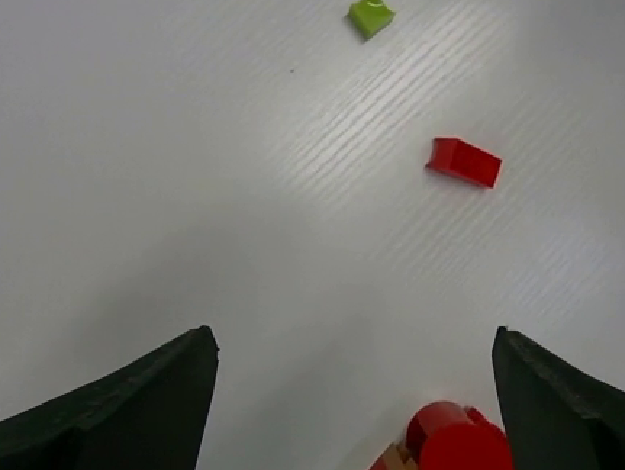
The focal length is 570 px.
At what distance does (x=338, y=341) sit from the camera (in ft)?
0.960

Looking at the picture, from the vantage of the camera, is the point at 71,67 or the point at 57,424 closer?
the point at 57,424

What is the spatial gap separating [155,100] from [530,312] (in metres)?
0.219

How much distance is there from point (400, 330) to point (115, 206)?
0.504ft

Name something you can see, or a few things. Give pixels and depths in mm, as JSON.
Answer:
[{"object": "small red brick", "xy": [464, 160], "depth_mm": 277}]

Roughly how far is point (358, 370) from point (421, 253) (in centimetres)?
7.0

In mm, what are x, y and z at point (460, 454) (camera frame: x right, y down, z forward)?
(73, 109, 268)

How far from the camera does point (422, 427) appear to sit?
11.07 inches

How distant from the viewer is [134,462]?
0.336ft

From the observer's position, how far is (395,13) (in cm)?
27.8

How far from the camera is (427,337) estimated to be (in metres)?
0.295

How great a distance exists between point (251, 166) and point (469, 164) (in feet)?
0.351

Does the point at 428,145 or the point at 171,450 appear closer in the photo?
the point at 171,450

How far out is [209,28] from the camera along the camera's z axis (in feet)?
0.924

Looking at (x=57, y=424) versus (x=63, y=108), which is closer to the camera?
(x=57, y=424)

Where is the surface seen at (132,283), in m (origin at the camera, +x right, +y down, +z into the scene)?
(-0.086, 0.024, 0.285)

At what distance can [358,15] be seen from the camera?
0.906 feet

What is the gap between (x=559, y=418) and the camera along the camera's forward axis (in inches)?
3.61
